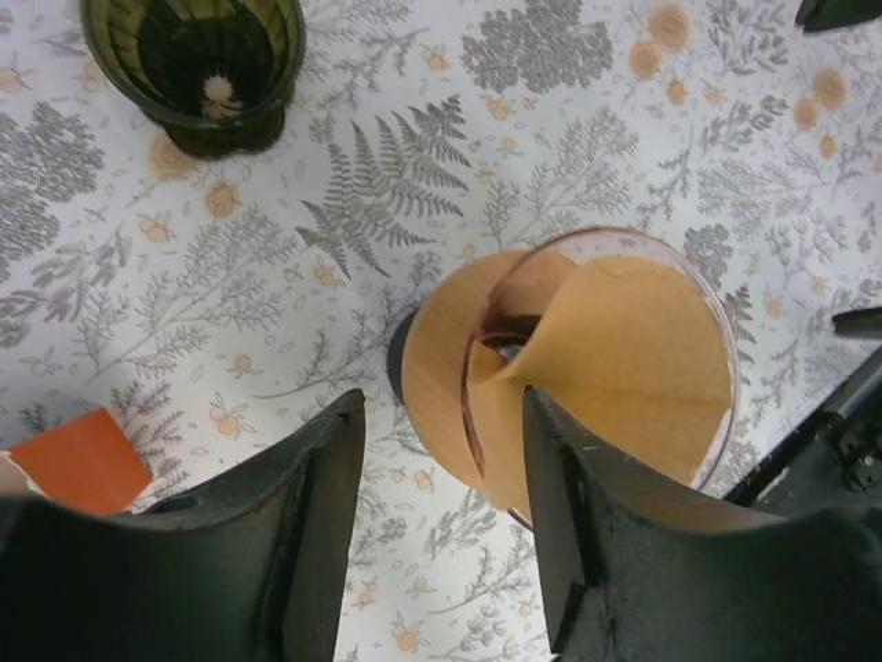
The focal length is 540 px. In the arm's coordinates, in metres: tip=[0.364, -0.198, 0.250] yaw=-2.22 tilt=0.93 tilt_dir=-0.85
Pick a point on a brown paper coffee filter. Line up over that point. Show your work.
Brown paper coffee filter: at (626, 348)
Where the gripper would land: (359, 373)
Offset right in the image ≈ 0.099 m
Offset up in the image ≈ 0.016 m
Image right, in the arm's axes = (cos(yaw), sin(yaw)) = (cos(-2.22), sin(-2.22)) = (-0.605, -0.797)
Image up, in the arm's axes = (-sin(yaw), cos(yaw)) = (0.797, -0.605)
Move = offset right * image right + offset up * image up = 0.099 * (-0.605, -0.797) + 0.016 * (0.797, -0.605) = (-0.047, -0.089) m
New position = tip + move = (0.364, -0.198) + (-0.047, -0.089) = (0.317, -0.287) m
Distance to move = sqrt((-0.047)^2 + (-0.089)^2) = 0.101 m
Lined up before the move (within 0.02 m)? 0.101 >= 0.02, so no
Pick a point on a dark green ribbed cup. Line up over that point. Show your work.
Dark green ribbed cup: at (210, 68)
Where the gripper would land: (359, 373)
Offset right in the image ≈ -0.098 m
Offset up in the image ≈ 0.198 m
Image right, in the arm's axes = (cos(yaw), sin(yaw)) = (cos(-2.22), sin(-2.22)) = (-0.605, -0.797)
Image up, in the arm's axes = (-sin(yaw), cos(yaw)) = (0.797, -0.605)
Move = offset right * image right + offset up * image up = -0.098 * (-0.605, -0.797) + 0.198 * (0.797, -0.605) = (0.217, -0.042) m
New position = tip + move = (0.364, -0.198) + (0.217, -0.042) = (0.581, -0.240) m
Distance to move = sqrt(0.217^2 + (-0.042)^2) = 0.221 m
Lined up before the move (within 0.02 m)? 0.221 >= 0.02, so no
